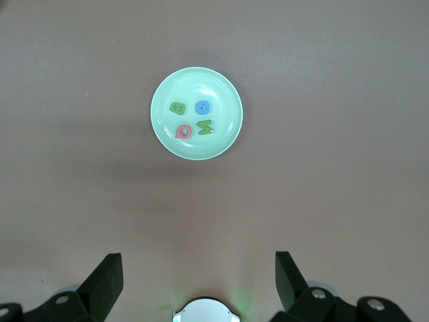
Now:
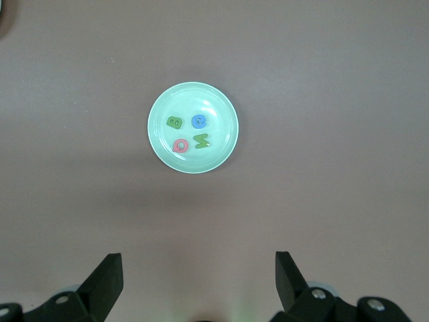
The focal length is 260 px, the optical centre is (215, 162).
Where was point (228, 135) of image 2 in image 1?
[232, 122]
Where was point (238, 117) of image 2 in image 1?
[242, 104]
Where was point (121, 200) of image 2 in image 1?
[125, 185]
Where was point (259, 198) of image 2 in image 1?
[261, 184]
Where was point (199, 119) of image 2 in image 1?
[203, 105]
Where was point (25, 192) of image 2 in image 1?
[29, 176]
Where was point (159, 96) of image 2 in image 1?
[162, 82]
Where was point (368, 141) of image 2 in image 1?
[372, 131]
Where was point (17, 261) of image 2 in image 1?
[25, 241]
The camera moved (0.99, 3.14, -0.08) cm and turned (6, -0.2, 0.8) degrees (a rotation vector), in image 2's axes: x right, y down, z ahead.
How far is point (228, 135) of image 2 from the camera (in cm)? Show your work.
In image 1: (232, 122)
Lens distortion: small
With the camera's turn undone = (232, 122) rotated by (-6, 0.2, -0.8) degrees = (232, 149)
Shift in y = 149 - 135 = 14 px
Pixels from centre = 149 - 162 = -13 px
Depth = (focal length × move down - pixels from centre × move ahead) / shift = (260 × 3.14 - (-13) × (-0.08)) / 14 = (816.4 - 1.04) / 14 = 815.36 / 14 = 58.2 cm
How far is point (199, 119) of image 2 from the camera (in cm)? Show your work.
In image 1: (203, 105)
Lens distortion: small
With the camera's turn undone = (203, 105) rotated by (-6, 0.2, -0.8) degrees = (204, 133)
Shift in y = 133 - 119 = 14 px
Pixels from centre = 133 - 162 = -29 px
Depth = (focal length × move down - pixels from centre × move ahead) / shift = (260 × 3.14 - (-29) × (-0.08)) / 14 = (816.4 - 2.32) / 14 = 814.08 / 14 = 58.1 cm
